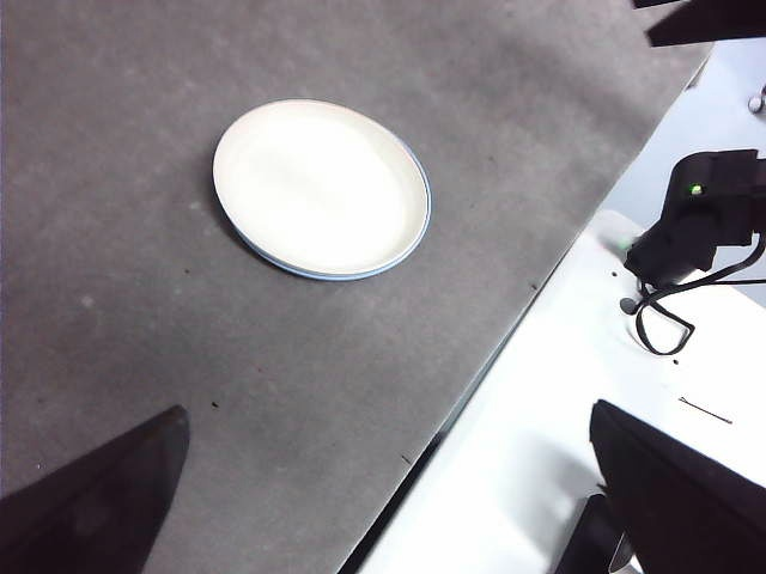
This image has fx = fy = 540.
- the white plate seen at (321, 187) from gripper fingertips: 44 cm
